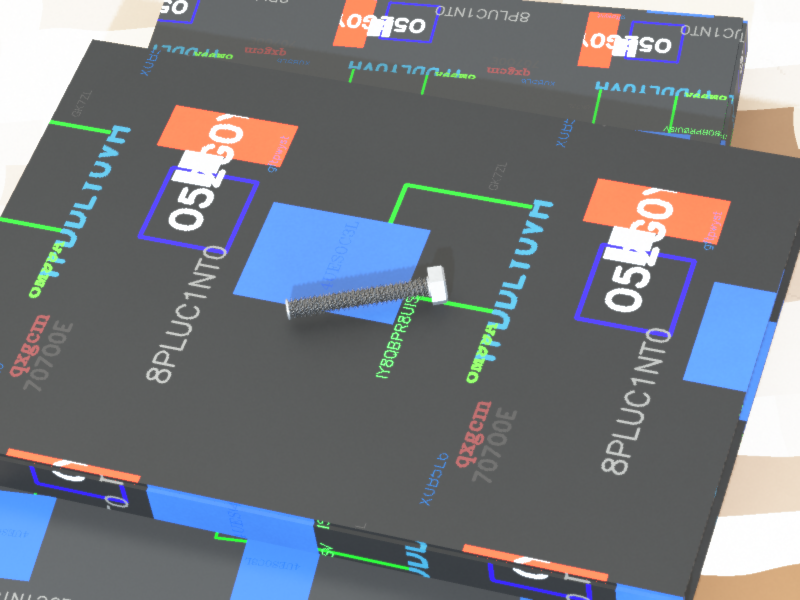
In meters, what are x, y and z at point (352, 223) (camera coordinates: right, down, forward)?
(-0.011, -0.018, 0.681)

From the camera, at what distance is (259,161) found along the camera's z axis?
0.696 meters

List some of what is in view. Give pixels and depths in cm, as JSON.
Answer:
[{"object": "bolt", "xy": [373, 295], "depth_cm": 66.0}]

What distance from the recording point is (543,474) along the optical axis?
63.1 cm

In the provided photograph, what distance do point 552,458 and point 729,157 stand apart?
0.093 m

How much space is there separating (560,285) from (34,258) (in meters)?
0.122

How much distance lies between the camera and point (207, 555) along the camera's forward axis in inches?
25.20

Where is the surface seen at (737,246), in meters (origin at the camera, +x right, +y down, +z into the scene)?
(0.075, -0.012, 0.665)

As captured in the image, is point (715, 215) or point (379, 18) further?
point (379, 18)

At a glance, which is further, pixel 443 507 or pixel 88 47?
pixel 88 47

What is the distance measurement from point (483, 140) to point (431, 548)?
0.114 m

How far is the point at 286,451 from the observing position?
0.641 metres

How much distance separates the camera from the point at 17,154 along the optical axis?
2.415 ft

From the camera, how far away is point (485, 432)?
25.16 inches

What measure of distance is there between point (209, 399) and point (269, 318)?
25mm

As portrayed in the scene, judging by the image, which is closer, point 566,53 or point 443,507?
point 443,507

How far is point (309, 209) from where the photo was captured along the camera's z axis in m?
0.685

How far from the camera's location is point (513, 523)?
2.045ft
